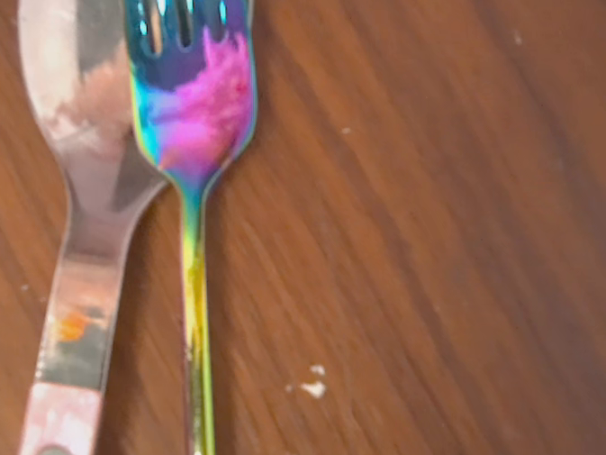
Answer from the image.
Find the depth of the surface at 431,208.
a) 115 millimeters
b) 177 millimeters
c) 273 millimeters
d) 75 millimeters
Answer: a
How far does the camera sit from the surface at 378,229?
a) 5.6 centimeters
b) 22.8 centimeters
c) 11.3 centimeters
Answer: c
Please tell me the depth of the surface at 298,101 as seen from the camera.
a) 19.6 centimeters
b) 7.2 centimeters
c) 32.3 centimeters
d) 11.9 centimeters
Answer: d
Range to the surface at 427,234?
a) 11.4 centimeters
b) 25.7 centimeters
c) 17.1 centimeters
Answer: a
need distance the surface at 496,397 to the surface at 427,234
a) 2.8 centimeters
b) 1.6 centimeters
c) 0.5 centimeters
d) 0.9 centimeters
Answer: a
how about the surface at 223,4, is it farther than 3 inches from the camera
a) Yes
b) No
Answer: a
